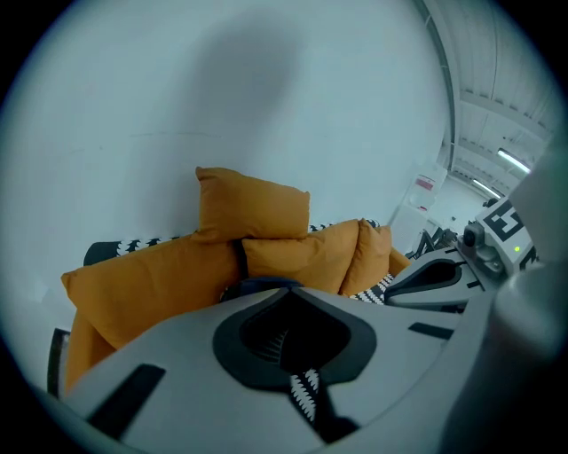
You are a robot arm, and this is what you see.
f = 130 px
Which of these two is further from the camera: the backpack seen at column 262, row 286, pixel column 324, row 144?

That's pixel column 324, row 144.

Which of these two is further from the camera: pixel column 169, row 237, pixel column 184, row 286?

That's pixel column 169, row 237.

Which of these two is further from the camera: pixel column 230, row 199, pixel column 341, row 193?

That's pixel column 341, row 193.

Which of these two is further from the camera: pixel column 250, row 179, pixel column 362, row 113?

That's pixel column 362, row 113.

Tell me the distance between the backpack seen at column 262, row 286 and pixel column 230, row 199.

Best guess: 20.9 cm.

